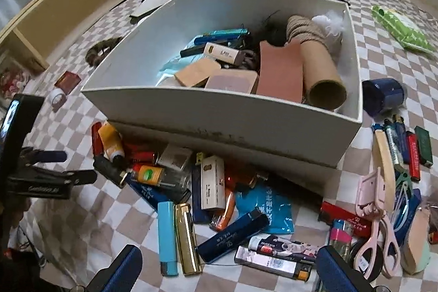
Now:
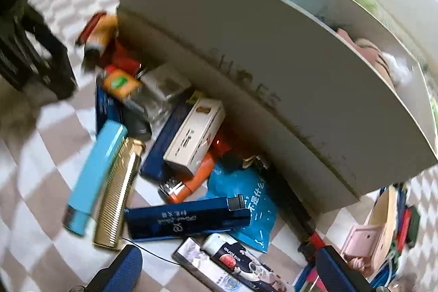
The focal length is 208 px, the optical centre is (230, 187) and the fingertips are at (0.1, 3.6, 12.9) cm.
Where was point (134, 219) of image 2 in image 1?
[202, 251]
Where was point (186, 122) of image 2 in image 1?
[202, 180]
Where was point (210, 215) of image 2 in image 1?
[244, 227]
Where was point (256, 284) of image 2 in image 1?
[291, 256]
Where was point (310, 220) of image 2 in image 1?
[317, 195]
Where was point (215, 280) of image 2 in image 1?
[265, 264]
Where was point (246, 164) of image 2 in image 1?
[252, 185]
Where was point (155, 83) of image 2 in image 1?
[169, 161]
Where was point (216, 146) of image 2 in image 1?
[228, 182]
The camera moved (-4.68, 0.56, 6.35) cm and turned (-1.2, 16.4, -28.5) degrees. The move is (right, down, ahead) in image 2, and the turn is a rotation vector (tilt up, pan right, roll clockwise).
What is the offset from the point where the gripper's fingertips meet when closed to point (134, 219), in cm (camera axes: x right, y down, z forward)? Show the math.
In image 1: (202, 251)
Lens distortion: too large to triangulate
Depth ≈ 12.0 cm
Right of the camera ≈ -6.1 cm
Down from the camera ≈ 2.0 cm
From the fingertips = (right, down, depth) - fingertips = (-6.1, 2.0, 12.0) - (0.1, 3.6, 12.9) = (-6.2, -1.6, -0.9) cm
Between the fingers? no
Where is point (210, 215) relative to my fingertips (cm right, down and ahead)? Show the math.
In image 1: (244, 227)
Lens distortion: small
With the camera's turn undone = (244, 227) rotated by (1.2, -16.4, 28.5) degrees = (166, 211)
Disparity in x = 166 - 210 = -44 px
Pixels from centre = 166 - 230 = -64 px
Depth = (focal length × move right - pixels from centre × move ahead) / disparity = (208 × (-4.68) - (-64) × 6.35) / (-44) = (-973.44 - (-406.4)) / (-44) = -567.04 / (-44) = 12.9 cm
Right of the camera = (x - centre x) × depth / focal length = (210 - 230) × 12.9 / 208 = -1.2 cm
Down from the camera = (y - centre y) × depth / focal length = (215 - 187) × 12.9 / 208 = 1.7 cm
From the fingertips = (right, down, depth) - fingertips = (-1.2, 1.7, 12.9) - (0.1, 3.6, 12.9) = (-1.3, -1.9, 0.0) cm
Between the fingers? no
